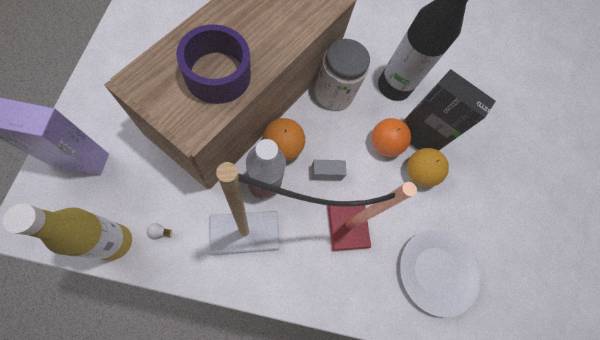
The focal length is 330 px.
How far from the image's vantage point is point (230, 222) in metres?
0.573

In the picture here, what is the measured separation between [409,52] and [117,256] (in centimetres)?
59.2

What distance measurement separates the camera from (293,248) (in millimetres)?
586

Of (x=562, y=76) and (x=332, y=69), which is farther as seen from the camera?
(x=562, y=76)

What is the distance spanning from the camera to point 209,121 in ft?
1.511

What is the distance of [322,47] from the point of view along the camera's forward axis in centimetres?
58.2

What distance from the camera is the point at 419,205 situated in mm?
639

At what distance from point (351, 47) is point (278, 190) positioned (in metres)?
0.374

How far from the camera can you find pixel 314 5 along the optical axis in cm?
54.5

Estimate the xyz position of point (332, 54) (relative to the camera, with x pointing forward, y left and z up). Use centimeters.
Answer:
(57.5, -5.6, 20.0)

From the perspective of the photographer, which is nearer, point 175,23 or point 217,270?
point 217,270

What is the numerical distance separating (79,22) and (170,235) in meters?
1.626

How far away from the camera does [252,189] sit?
0.564 metres

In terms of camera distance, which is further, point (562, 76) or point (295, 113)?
point (562, 76)

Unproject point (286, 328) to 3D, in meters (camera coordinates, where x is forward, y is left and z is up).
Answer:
(1.331, 0.055, -0.632)

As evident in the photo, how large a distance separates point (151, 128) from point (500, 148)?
673 mm

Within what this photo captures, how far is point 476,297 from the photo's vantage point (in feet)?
1.908
